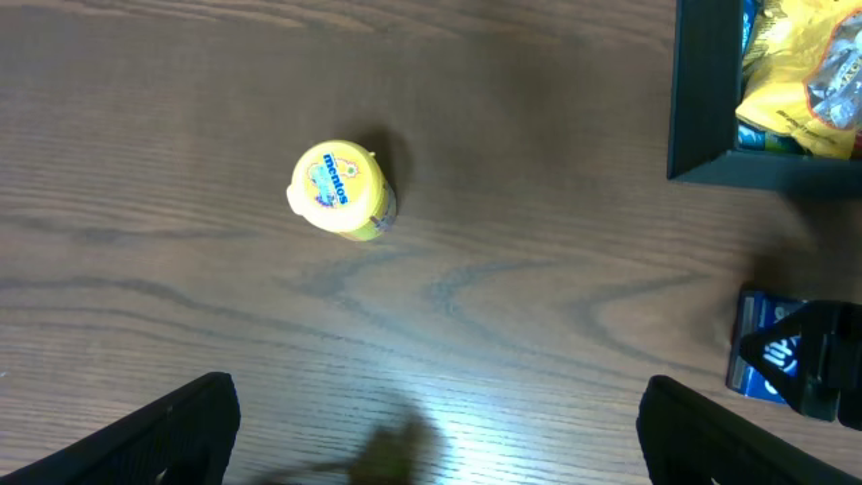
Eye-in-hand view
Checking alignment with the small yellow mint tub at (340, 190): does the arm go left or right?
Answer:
left
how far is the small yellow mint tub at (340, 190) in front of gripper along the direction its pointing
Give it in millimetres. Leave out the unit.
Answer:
178
